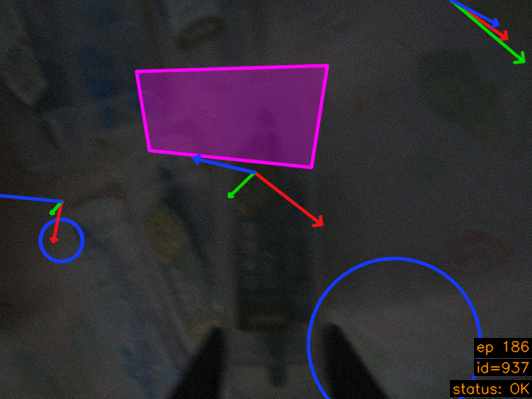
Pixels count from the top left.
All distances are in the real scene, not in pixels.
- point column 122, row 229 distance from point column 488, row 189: 7.9 inches
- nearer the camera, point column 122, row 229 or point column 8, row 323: point column 122, row 229
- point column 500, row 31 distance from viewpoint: 4.1 inches
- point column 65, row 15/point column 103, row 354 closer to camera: point column 65, row 15
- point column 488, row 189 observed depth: 4.4 inches
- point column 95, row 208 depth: 5.2 inches
